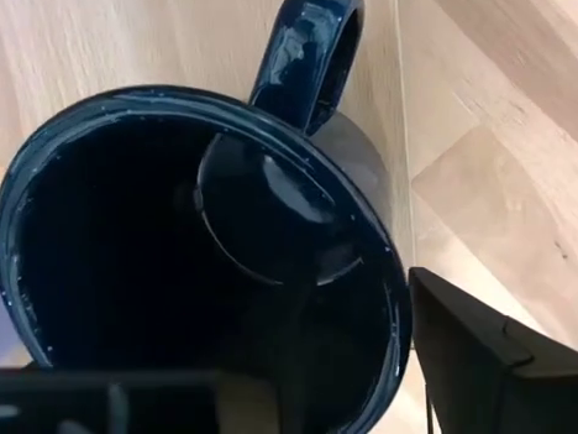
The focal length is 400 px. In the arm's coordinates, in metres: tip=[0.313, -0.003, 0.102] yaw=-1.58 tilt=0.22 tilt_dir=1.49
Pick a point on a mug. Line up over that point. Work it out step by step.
Mug: at (185, 236)
Where the gripper would land: (388, 206)
Offset right in the picture ≈ -0.071 m
Offset up in the picture ≈ -0.004 m
Picture right, in the arm's axes = (cos(yaw), sin(yaw)) = (cos(-1.58), sin(-1.58)) = (-0.009, -1.000)
Picture up, in the arm's axes = (-sin(yaw), cos(yaw)) = (1.000, -0.009)
Move = offset right × picture right + offset up × picture up = -0.071 × (-0.009, -1.000) + (-0.004) × (1.000, -0.009) = (-0.003, 0.071) m
New position = tip + move = (0.313, -0.003) + (-0.003, 0.071) = (0.310, 0.068) m
Length of the move = √((-0.003)² + 0.071²) = 0.071 m
Lined up already (within 0.02 m)? 0.071 ≥ 0.02, so no
